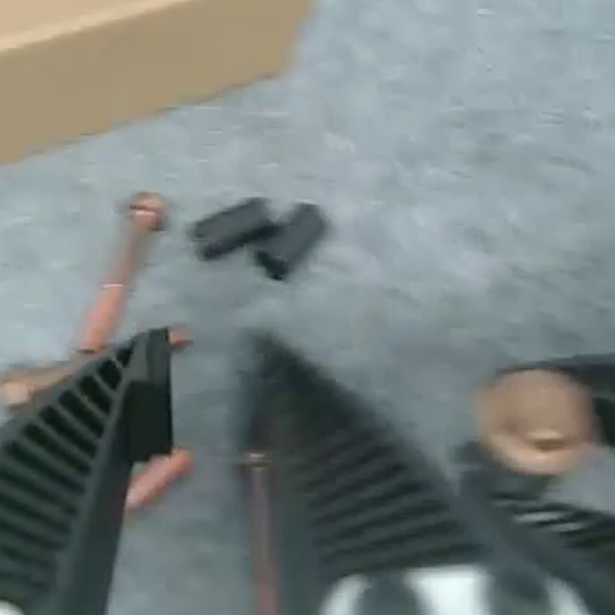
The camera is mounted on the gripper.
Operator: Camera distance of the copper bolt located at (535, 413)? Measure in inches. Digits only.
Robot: 5.7
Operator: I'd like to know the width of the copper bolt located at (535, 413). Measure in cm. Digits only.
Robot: 2.1
